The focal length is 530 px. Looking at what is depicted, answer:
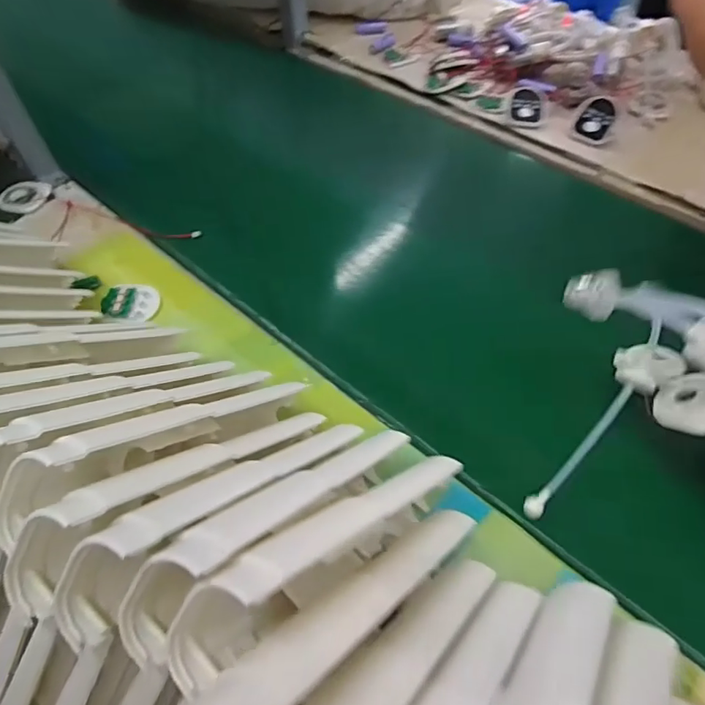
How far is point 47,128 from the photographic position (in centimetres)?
61.8

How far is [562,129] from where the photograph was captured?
2.182ft

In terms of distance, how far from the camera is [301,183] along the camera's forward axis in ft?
2.902

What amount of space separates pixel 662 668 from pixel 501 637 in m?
0.085

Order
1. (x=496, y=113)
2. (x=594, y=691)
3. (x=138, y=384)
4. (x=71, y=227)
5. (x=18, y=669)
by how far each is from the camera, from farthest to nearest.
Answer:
(x=496, y=113), (x=71, y=227), (x=138, y=384), (x=18, y=669), (x=594, y=691)

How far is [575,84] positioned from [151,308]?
604 millimetres

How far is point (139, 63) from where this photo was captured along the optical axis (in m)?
0.781

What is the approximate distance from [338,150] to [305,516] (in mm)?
777

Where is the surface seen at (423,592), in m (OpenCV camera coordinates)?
(0.040, 0.133, 0.296)

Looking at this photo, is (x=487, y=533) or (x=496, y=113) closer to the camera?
(x=487, y=533)

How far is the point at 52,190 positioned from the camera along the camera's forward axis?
2.043 ft

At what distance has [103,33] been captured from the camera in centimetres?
82.9

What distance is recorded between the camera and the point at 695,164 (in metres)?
0.661

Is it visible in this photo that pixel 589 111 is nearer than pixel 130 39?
Yes

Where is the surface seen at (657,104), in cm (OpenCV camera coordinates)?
(39.7, -32.3, 69.2)

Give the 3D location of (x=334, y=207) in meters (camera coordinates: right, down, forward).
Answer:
(-0.031, -0.251, 0.920)

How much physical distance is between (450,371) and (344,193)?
0.507m

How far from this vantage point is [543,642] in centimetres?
27.9

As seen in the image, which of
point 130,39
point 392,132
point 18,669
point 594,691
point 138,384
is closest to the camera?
point 594,691

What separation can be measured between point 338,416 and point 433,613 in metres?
0.184

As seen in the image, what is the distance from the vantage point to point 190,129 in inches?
29.75

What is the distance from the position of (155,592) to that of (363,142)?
84.7 cm

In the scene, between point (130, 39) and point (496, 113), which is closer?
point (496, 113)
